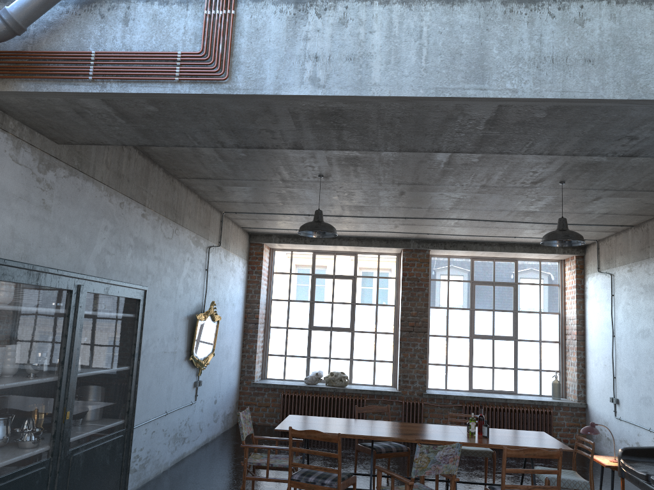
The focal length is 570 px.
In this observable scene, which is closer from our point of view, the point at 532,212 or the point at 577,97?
the point at 577,97

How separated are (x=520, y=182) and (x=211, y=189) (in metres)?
4.23

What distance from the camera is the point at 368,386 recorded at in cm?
1184

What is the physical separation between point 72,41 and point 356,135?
6.65 ft

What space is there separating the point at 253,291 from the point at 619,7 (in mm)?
9356

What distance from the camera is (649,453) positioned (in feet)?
22.9

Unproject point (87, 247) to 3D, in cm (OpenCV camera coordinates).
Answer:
(-227, 3, 536)

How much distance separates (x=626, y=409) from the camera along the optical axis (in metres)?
9.14

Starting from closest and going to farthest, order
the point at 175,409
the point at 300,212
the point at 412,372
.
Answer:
1. the point at 175,409
2. the point at 300,212
3. the point at 412,372

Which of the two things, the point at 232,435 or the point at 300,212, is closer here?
the point at 300,212

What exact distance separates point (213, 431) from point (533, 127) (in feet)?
26.1

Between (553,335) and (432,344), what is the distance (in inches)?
99.9

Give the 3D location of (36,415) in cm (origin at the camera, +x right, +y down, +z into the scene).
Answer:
(-190, 112, 370)

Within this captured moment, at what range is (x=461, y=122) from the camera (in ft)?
12.6

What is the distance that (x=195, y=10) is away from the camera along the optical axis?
145 inches

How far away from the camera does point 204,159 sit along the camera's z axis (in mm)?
6689

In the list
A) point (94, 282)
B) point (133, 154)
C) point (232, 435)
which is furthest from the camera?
point (232, 435)

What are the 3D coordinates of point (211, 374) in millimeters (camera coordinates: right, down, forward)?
(-1953, 2190, 9543)

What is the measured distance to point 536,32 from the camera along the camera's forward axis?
346cm

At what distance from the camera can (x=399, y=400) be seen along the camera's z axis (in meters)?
11.1

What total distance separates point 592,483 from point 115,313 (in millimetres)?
5081

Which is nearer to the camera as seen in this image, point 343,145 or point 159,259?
point 343,145

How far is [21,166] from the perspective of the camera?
4.34 meters
